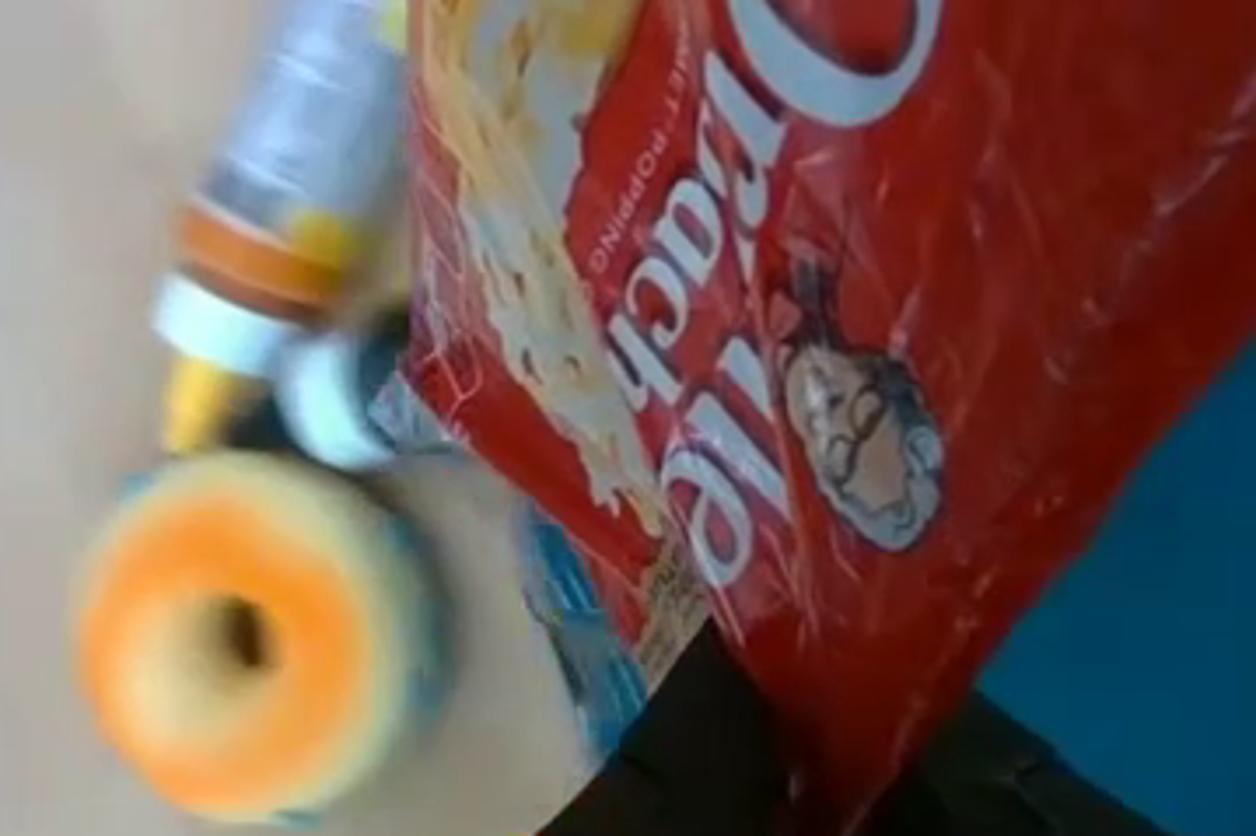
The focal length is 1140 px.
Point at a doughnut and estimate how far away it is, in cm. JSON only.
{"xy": [260, 645], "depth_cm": 25.5}
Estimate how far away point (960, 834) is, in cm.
6.4
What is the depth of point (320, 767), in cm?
24.9
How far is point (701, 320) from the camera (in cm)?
8.7
